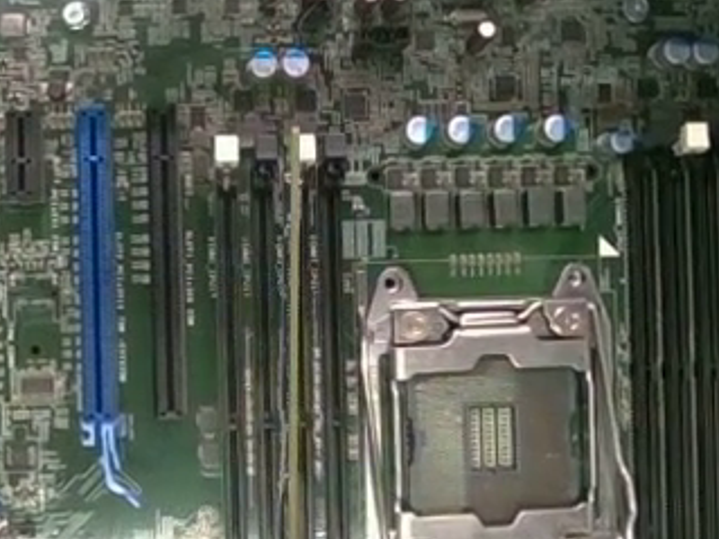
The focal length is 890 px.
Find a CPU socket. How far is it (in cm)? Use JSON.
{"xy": [499, 476], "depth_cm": 26.7}
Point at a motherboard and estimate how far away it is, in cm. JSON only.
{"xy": [131, 285], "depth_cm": 26.6}
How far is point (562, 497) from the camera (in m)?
0.267
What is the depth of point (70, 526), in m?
0.264
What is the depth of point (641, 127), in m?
0.271
